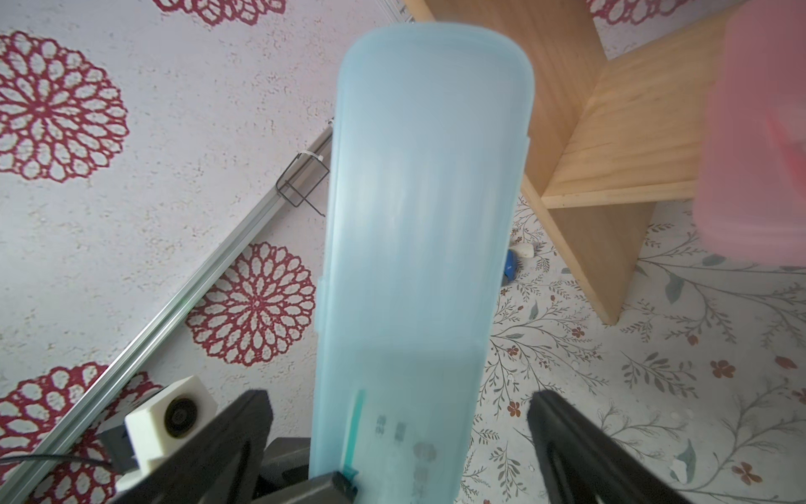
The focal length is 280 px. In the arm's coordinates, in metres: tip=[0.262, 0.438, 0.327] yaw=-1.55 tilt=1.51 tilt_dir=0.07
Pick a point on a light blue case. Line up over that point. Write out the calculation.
Light blue case: pixel (435, 97)
Spot straight below the gripper: below the picture
Gap right in the picture ≈ 0.063 m
Gap up in the picture ≈ 0.061 m
Picture right, in the arm's axes = (cos(yaw), sin(yaw)) = (cos(-1.55), sin(-1.55)) = (0.021, -1.000)
Picture up, in the arm's axes = (-sin(yaw), cos(yaw)) = (1.000, 0.021)
Move = gap right × picture right + gap up × picture up = 0.063 × (0.021, -1.000) + 0.061 × (1.000, 0.021) = (0.062, -0.062) m
Goal = tip + move = (0.262, 0.438) + (0.062, -0.062) = (0.324, 0.376) m
Length of the move = √(0.062² + (-0.062)²) = 0.088 m
Lined up before the move (within 0.02 m)? 0.088 ≥ 0.02, so no
